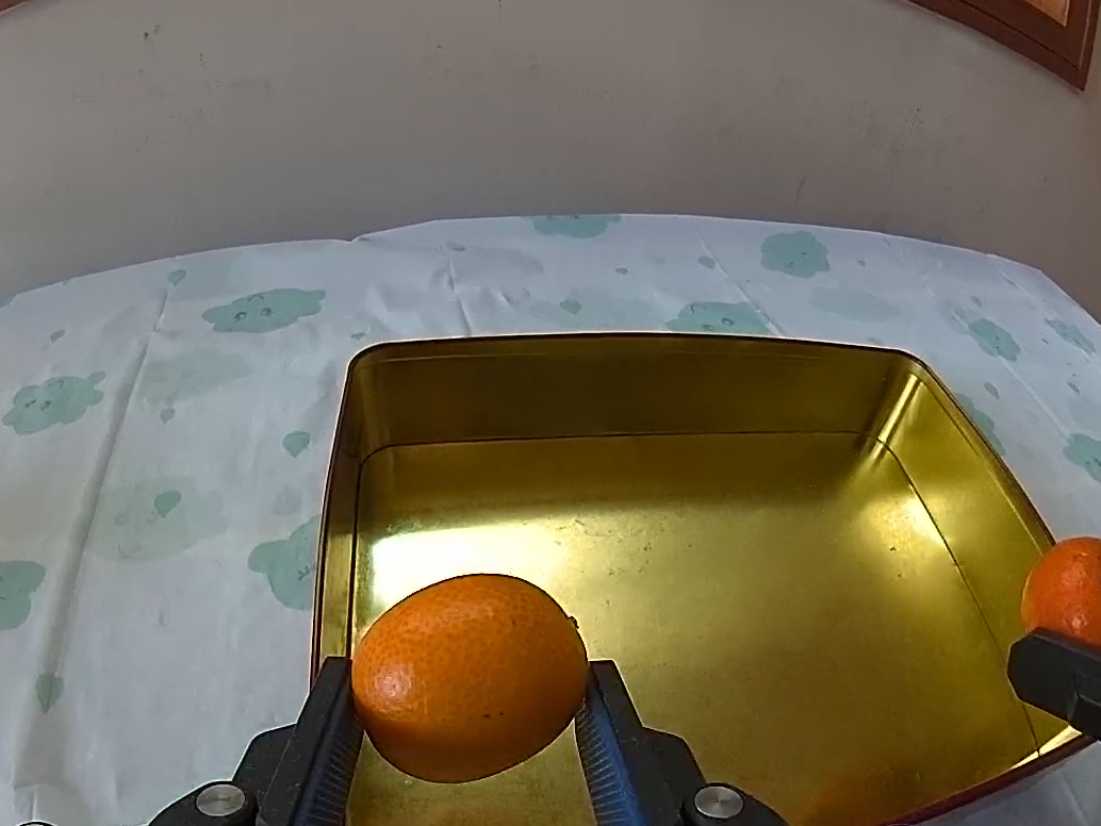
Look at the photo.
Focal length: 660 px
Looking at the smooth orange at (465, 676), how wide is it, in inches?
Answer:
1.5 inches
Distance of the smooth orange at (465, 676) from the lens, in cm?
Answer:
9.7 centimetres
